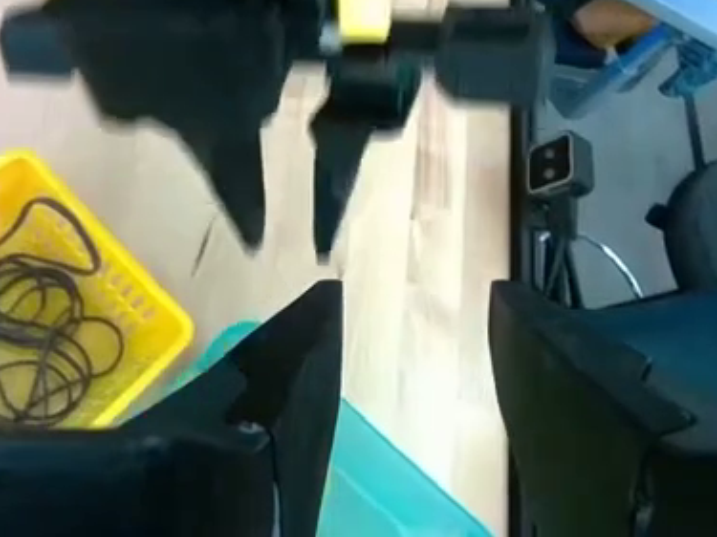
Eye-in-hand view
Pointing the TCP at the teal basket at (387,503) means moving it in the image down.
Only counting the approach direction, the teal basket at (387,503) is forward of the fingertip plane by 17.7 cm.
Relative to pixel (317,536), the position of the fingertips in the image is higher.
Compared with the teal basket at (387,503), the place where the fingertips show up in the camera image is higher.
